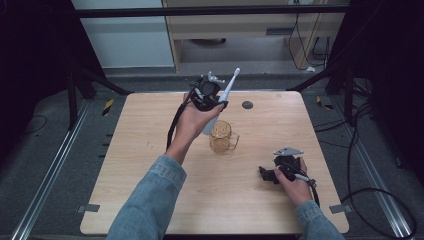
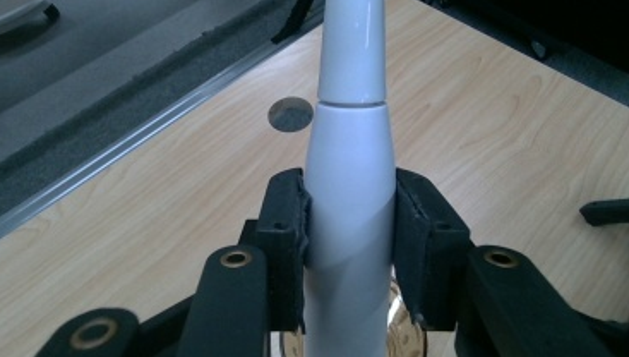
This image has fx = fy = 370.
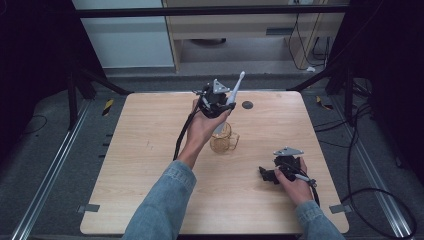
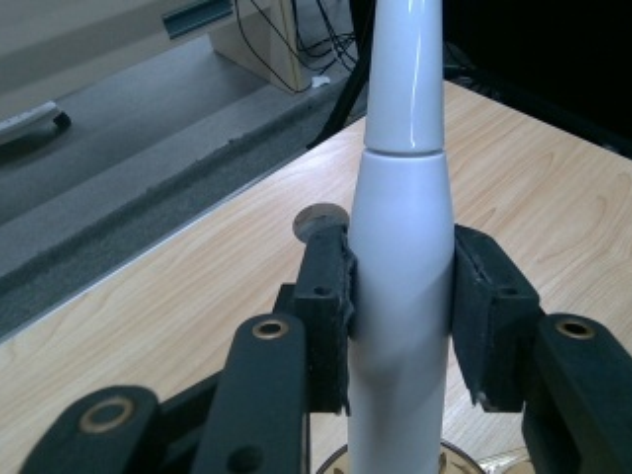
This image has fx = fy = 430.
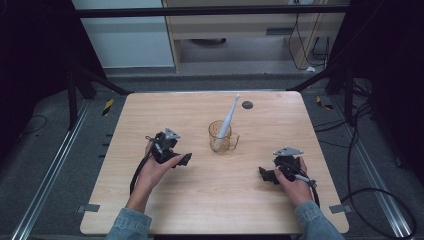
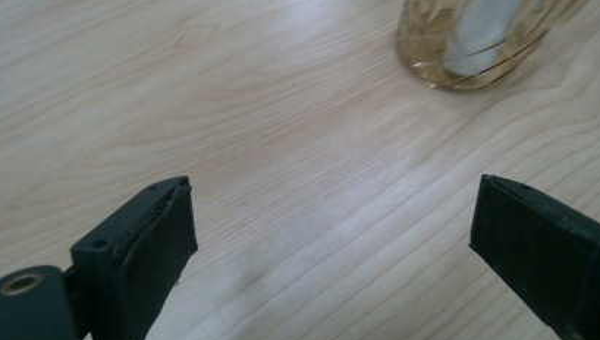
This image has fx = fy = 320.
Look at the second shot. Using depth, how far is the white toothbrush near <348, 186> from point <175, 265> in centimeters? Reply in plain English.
Estimated: 27.9 cm.
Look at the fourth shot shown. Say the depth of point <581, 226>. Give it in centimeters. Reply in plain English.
Estimated at 33.1 cm.
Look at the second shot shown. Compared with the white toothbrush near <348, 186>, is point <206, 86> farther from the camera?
yep
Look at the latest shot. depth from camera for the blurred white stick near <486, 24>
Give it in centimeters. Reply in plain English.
The camera is 14.6 cm from the blurred white stick near <486, 24>.
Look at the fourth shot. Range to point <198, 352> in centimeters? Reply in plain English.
Looks like 31.1 cm.
